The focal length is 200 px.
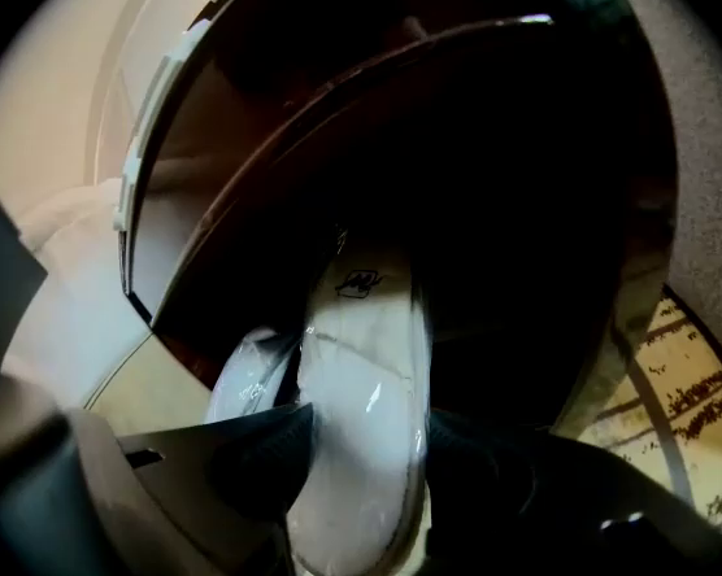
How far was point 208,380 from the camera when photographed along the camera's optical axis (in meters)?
0.274

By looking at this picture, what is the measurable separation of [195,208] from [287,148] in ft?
0.195

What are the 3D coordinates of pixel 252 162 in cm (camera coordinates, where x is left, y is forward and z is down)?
(3.6, 5.7, -4.3)

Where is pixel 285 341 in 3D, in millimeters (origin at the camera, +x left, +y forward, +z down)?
(108, 263, 75)

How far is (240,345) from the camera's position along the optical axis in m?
0.260

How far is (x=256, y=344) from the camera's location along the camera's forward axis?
0.831 feet

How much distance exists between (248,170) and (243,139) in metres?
0.011

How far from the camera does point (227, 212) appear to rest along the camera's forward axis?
7.0 centimetres

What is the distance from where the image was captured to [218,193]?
0.066 metres

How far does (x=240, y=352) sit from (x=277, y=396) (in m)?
0.086

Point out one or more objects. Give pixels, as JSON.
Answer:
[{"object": "plastic-wrapped white slipper", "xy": [359, 357]}]

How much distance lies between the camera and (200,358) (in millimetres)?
273

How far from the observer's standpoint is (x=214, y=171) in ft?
0.206

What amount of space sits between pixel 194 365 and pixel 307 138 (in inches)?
15.00

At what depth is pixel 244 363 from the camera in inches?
9.26
